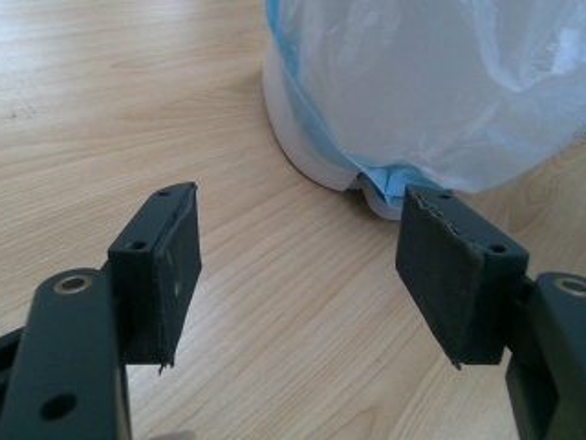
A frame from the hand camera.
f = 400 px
The image puts the spot at pixel (x=180, y=220) at a depth of 3.7 inches.
The spot at pixel (x=489, y=329) sits 3.3 inches from the camera.
From where the picture was taken, the spot at pixel (x=200, y=107) is about 11.7 inches away.
